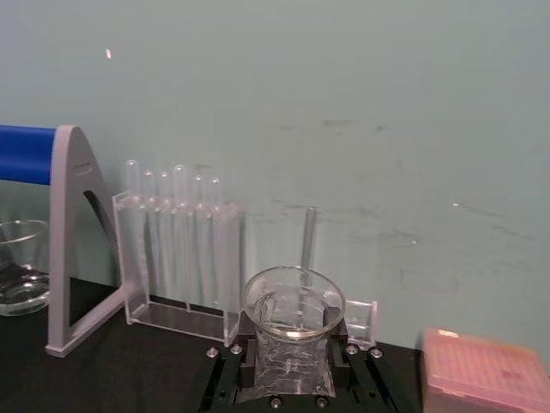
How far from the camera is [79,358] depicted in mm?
422

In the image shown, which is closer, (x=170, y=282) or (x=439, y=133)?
(x=439, y=133)

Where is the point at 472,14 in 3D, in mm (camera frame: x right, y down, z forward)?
(188, -183, 336)

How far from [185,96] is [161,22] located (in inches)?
3.51

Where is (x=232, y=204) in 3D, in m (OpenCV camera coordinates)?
(-0.053, -0.003, 0.443)

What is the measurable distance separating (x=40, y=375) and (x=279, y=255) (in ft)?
1.02

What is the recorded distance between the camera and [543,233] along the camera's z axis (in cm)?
37.5

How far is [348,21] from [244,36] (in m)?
0.12

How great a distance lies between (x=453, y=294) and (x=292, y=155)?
0.26m

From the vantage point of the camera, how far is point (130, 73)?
18.10 inches

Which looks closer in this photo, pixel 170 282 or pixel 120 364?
pixel 120 364

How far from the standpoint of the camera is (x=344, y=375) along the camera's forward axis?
0.14 meters

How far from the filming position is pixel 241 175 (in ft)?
1.50

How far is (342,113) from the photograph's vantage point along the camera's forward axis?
0.40 m

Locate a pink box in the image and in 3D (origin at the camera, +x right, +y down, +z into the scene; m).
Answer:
[488,373], at (0.217, 0.169, 0.354)

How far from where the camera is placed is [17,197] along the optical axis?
595 mm

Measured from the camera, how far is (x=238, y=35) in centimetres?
40.4
